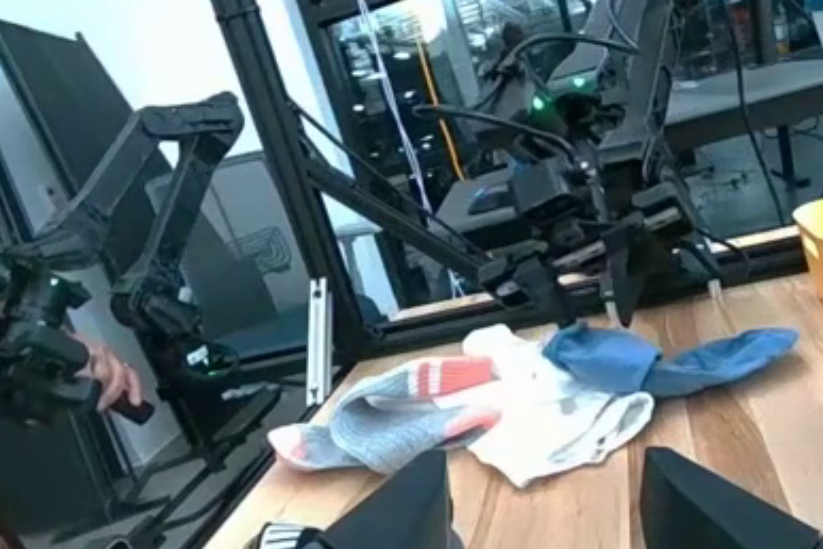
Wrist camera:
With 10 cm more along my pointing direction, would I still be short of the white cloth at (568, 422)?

yes

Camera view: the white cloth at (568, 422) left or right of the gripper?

right

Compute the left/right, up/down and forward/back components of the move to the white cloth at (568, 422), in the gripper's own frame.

right by 4.5 cm, down by 16.5 cm, forward by 35.7 cm

